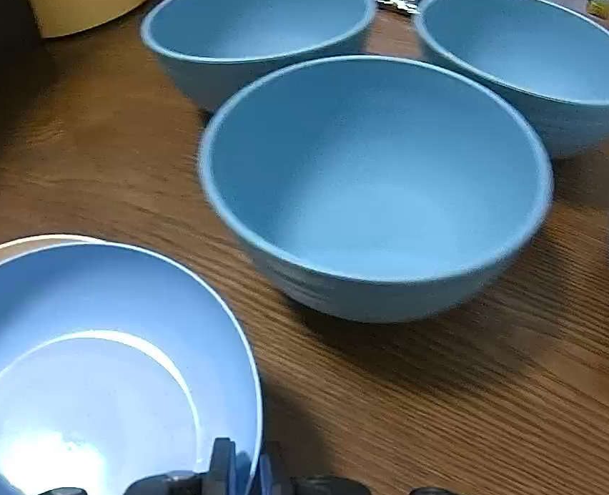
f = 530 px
Q: Which lies at a shorter distance from the camera: the blue plate at pixel <72, 377> or pixel <417, 22>? Return JSON.
A: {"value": "blue plate at pixel <72, 377>"}
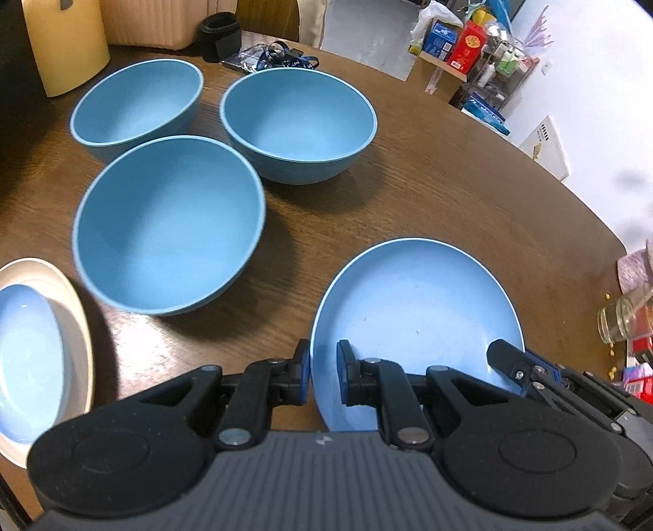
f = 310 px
Q: Which lies at a shorter distance from the camera: the lanyard at pixel <277, 57> or the shallow blue plate at pixel <416, 310>? Return JSON.
A: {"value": "shallow blue plate"}
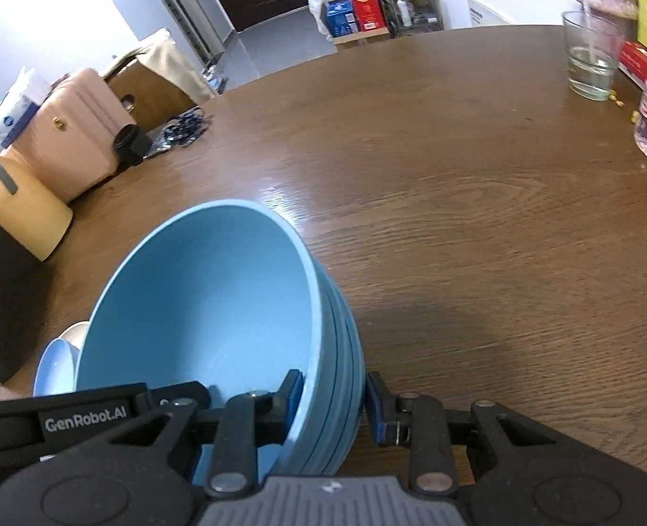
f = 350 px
Q: Which lies at a shorter distance from the camera: pixel <324, 334> or the pink bag at pixel <76, 141>? Return JSON.
A: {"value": "pixel <324, 334>"}
